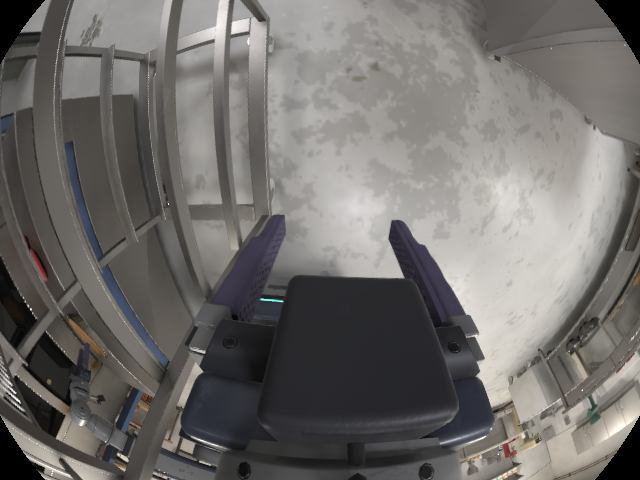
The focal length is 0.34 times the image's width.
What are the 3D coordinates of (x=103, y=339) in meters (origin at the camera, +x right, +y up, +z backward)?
(-0.823, -0.378, -0.480)

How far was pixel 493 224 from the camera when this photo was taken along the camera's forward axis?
0.761m

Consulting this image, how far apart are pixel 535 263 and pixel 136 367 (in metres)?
2.149

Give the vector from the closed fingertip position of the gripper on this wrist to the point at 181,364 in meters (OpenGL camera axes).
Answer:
(-0.197, -0.175, -0.050)

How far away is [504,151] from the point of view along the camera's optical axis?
1.985 ft

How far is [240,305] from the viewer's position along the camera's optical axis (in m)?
0.083

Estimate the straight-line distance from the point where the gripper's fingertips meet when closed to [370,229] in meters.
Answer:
0.672

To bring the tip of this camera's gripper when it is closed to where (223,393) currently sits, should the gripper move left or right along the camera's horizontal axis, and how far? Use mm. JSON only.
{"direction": "left", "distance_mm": 37}

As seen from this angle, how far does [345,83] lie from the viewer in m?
0.568

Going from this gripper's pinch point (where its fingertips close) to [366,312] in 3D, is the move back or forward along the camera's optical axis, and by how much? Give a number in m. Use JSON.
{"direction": "back", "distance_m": 0.127}

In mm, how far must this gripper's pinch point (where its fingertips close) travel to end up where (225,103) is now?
356

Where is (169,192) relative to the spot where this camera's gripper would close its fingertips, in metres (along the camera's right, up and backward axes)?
(-0.232, 0.059, -0.095)

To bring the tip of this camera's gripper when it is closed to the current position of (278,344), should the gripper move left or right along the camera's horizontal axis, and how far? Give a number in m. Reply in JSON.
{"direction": "left", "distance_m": 0.021}

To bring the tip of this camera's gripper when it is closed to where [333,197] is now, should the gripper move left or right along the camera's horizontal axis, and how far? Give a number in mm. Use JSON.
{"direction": "right", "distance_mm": 34}

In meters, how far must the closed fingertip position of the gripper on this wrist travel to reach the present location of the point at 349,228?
0.659

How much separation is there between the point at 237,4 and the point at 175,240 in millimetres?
1040

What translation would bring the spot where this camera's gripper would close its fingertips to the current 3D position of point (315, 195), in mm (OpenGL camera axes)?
(-30, 146, -595)

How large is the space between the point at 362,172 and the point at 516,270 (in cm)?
104.6

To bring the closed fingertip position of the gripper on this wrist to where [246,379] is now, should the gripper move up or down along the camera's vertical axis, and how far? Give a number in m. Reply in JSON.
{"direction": "down", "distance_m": 0.046}

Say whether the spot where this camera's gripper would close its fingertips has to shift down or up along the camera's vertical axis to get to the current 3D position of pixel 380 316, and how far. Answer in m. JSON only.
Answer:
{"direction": "down", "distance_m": 0.025}
